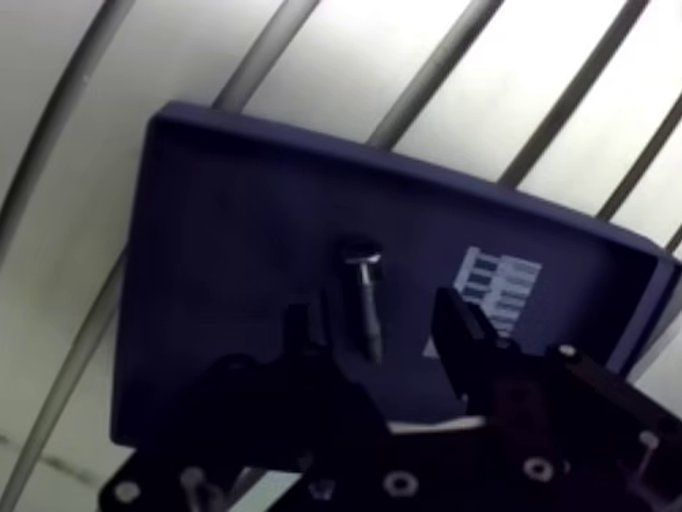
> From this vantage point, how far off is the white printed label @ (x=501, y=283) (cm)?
Approx. 20.1 cm
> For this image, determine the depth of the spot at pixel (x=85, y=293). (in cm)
Approx. 18.2 cm
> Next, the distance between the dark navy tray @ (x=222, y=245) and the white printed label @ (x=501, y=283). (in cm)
Approx. 10.8 cm
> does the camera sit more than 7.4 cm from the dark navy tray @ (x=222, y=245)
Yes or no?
Yes
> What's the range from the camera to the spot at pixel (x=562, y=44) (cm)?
Approx. 17.0 cm
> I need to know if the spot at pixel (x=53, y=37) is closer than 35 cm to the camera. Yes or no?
Yes
